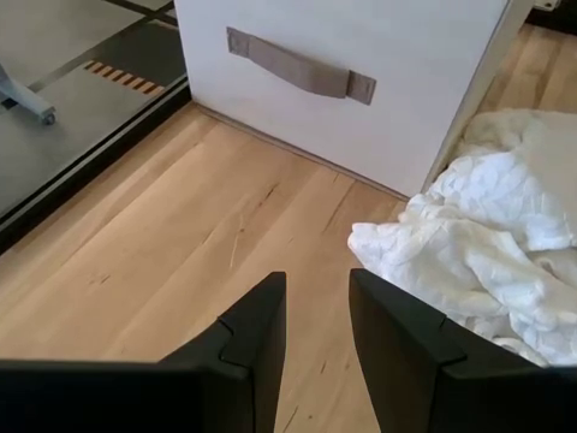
I'm curious how wide the strap handle is.
2.6cm, roughly.

Which object, the white garment or the strap handle, has more distance to the camera?
Looks like the strap handle.

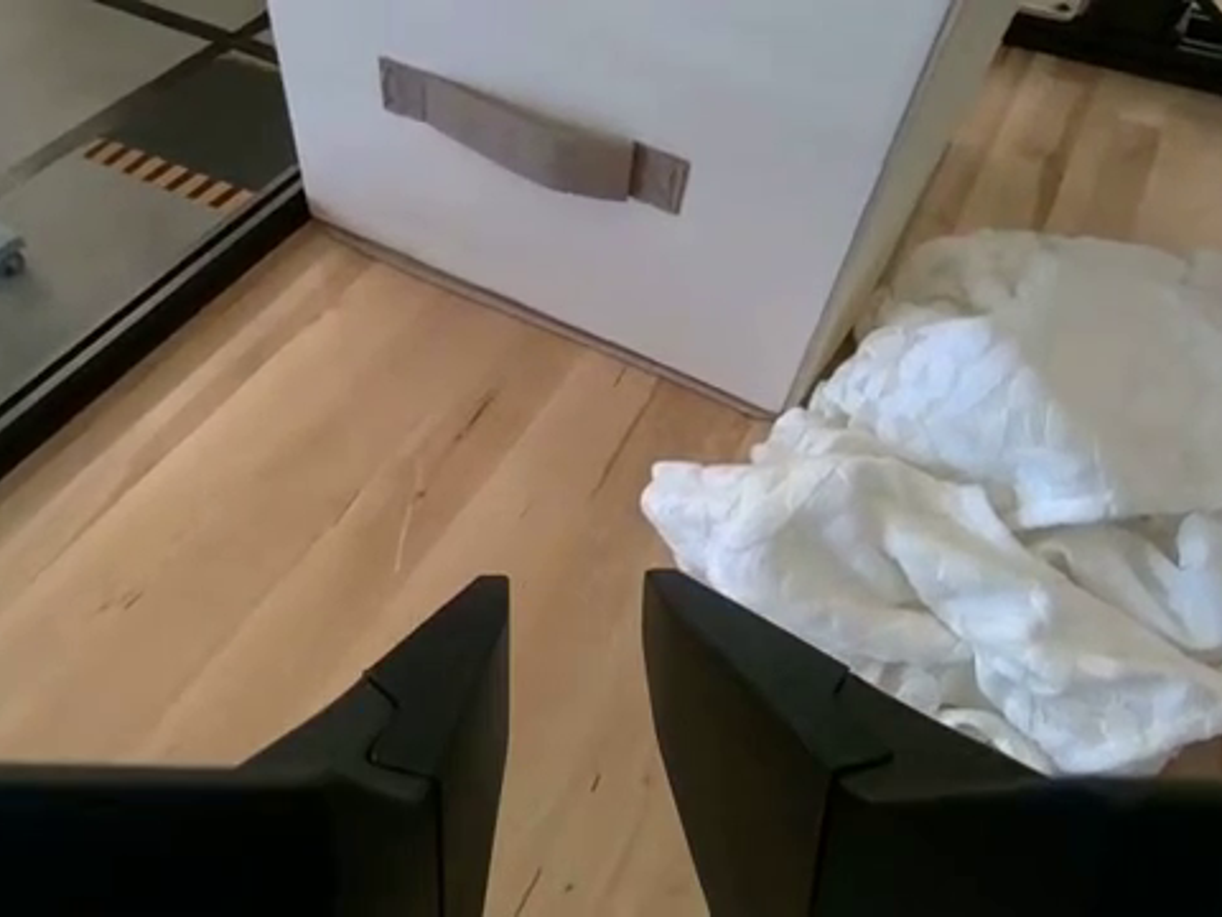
I'm curious how wide the grey strap handle is.
2.6cm, roughly.

